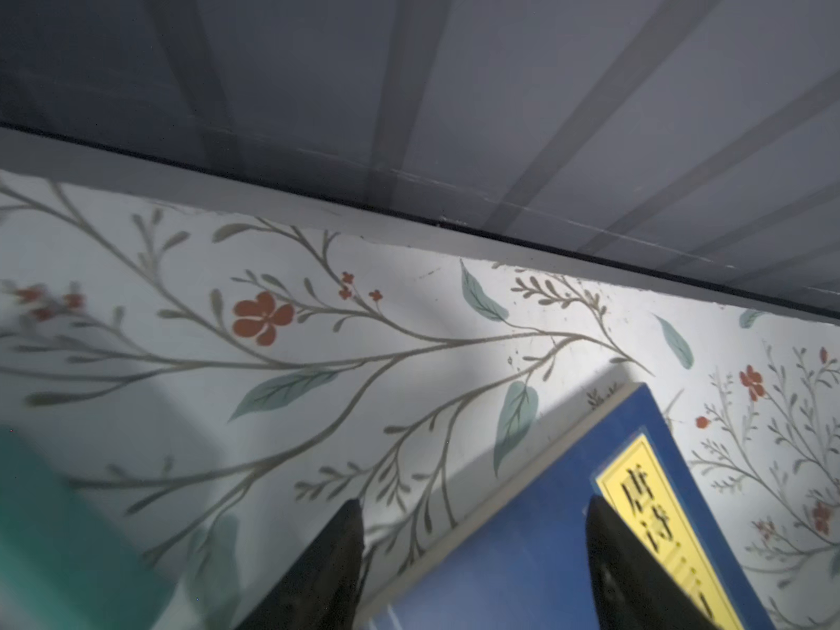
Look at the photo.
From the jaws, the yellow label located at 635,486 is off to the right as seen in the photo.
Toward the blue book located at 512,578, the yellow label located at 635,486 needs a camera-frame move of 50 millimetres left, 15 millimetres down and 25 millimetres back.
